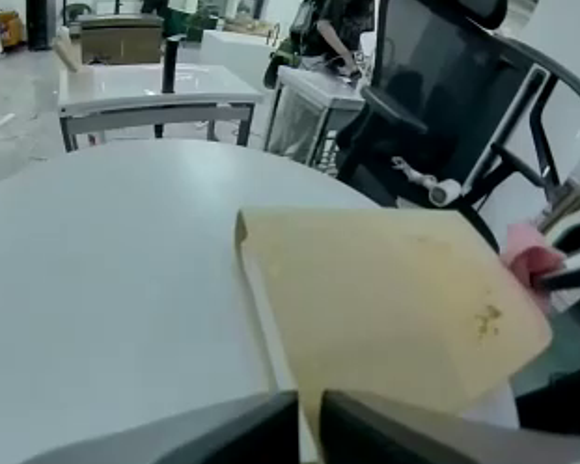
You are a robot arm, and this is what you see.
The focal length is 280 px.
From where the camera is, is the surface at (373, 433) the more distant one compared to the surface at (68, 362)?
no

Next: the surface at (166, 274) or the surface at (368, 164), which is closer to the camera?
the surface at (166, 274)

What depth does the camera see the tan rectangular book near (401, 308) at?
~15.5 cm

